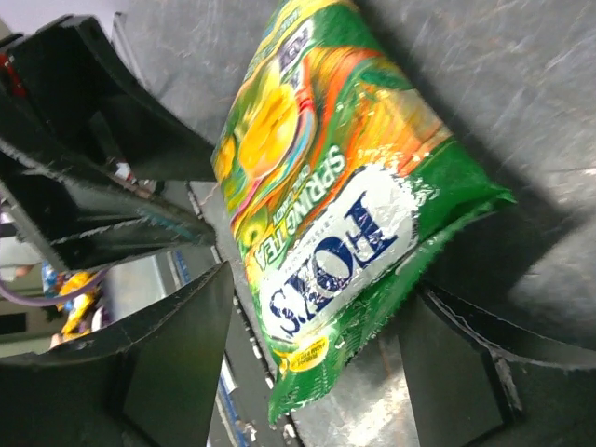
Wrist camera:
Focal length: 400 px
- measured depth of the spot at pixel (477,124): 12.5 centimetres
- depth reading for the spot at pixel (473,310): 9.4 centimetres
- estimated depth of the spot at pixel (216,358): 12.3 centimetres
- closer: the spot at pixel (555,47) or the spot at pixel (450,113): the spot at pixel (555,47)
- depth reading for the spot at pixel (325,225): 14.5 centimetres
